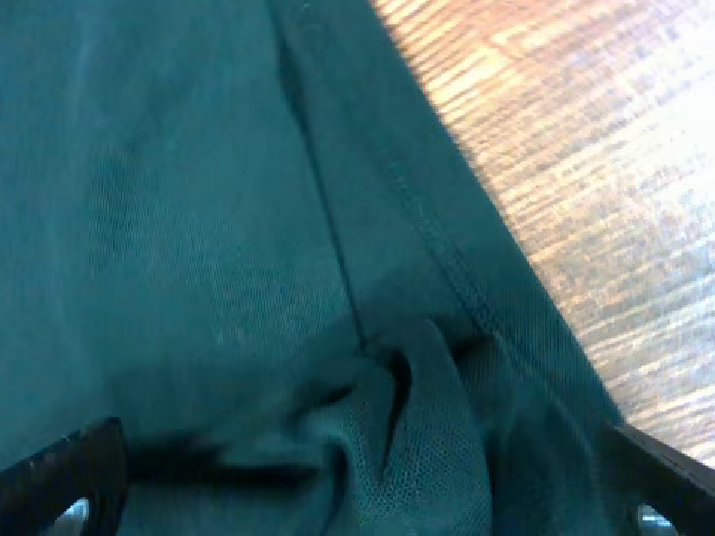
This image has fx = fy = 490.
The distance from the camera to pixel column 462, row 477 comes out to 12.7 centimeters.
Measured from the camera, pixel column 364, row 407 is 13.5 centimeters away.
In camera coordinates, pixel column 81, row 398 has a depth of 16.7 centimeters.
Relative to the camera, pixel column 542, row 514 sits at a depth of 12.7 centimeters.
From the viewpoint of this photo, pixel column 615, row 182 is 11.8 centimeters away.
The range from the camera to pixel column 78, row 221 is 16.2 centimeters.
The distance from the camera to pixel column 434, row 511 is 12.9 centimeters.
Pixel column 434, row 511 lies at a distance from pixel column 364, row 407 of about 3.3 centimeters.
